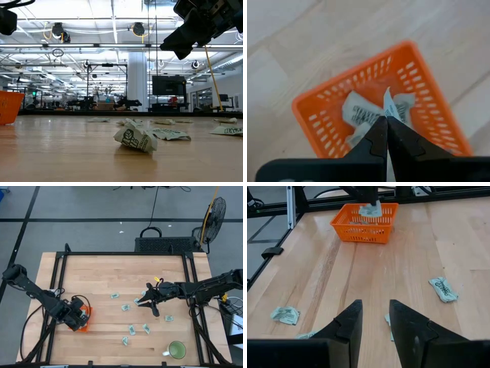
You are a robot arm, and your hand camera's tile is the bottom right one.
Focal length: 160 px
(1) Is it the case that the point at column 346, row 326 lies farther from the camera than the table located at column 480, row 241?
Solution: no
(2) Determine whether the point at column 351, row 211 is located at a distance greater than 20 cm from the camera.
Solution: yes
